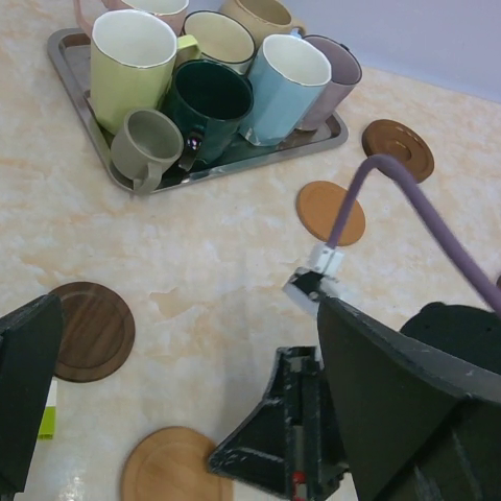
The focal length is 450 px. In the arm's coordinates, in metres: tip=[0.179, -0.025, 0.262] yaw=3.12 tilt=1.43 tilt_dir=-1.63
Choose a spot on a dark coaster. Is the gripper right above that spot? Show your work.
Dark coaster: pixel (97, 331)
Spot straight below the gripper: (101, 435)
Gap right in the image: about -0.012 m
Gap up in the image: about 0.083 m
Image right, in the arm's axes = (cos(yaw), sin(yaw)) = (cos(3.12), sin(3.12)) = (-1.000, 0.022)
Image up, in the arm's axes = (-sin(yaw), cos(yaw)) = (-0.022, -1.000)
Move = gap right * image right + gap up * image up = -0.012 * (-1.000, 0.022) + 0.083 * (-0.022, -1.000) = (0.010, -0.083) m
New position = tip + move = (0.179, -0.025) + (0.010, -0.083) = (0.189, -0.108) m
Length of the move = sqrt(0.010^2 + (-0.083)^2) = 0.084 m
Lined up (within 0.02 m)? 0.084 >= 0.02, so no
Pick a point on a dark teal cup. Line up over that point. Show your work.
Dark teal cup: pixel (208, 99)
Spot straight below the gripper: (101, 435)
Gap right in the image: about 0.078 m
Gap up in the image: about 0.346 m
Image right, in the arm's axes = (cos(yaw), sin(yaw)) = (cos(3.12), sin(3.12)) = (-1.000, 0.022)
Image up, in the arm's axes = (-sin(yaw), cos(yaw)) = (-0.022, -1.000)
Move = gap right * image right + gap up * image up = 0.078 * (-1.000, 0.022) + 0.346 * (-0.022, -1.000) = (-0.086, -0.344) m
New position = tip + move = (0.179, -0.025) + (-0.086, -0.344) = (0.093, -0.369) m
Length of the move = sqrt((-0.086)^2 + (-0.344)^2) = 0.355 m
Lined up before moving (within 0.02 m)? 0.355 >= 0.02, so no
